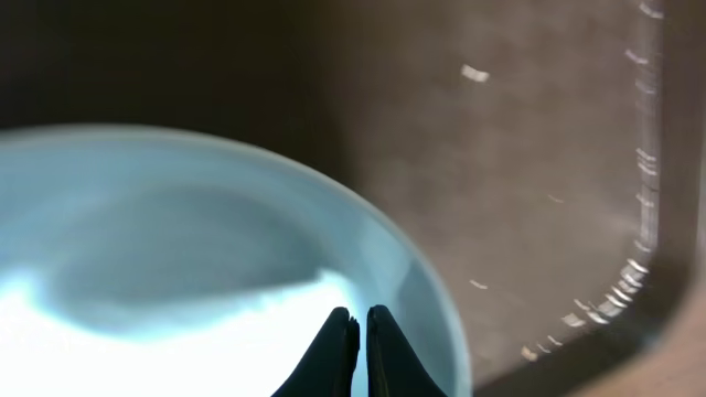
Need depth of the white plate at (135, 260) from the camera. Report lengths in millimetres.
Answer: 93 mm.
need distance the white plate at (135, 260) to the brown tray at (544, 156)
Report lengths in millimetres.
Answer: 133 mm.
